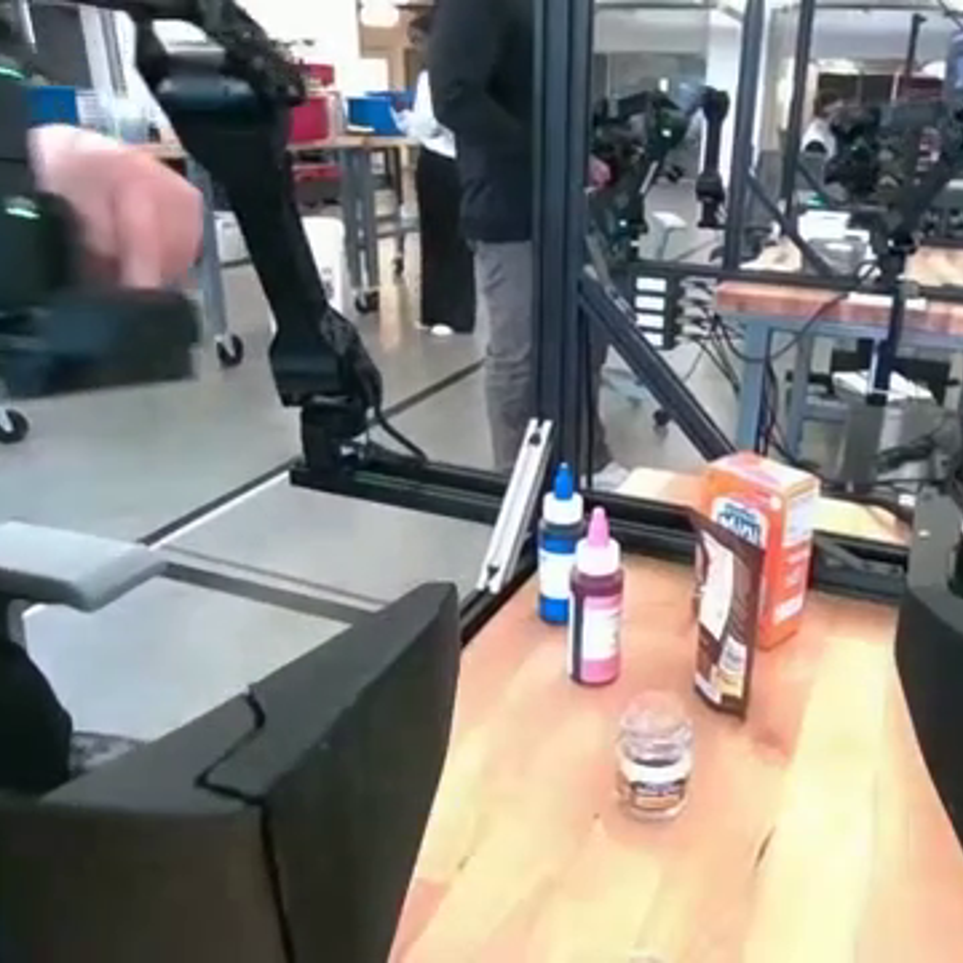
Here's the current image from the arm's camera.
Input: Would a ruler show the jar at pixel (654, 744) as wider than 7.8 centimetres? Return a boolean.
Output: false
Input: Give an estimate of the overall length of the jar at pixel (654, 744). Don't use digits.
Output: seven centimetres
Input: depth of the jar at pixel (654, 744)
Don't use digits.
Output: forty-five centimetres
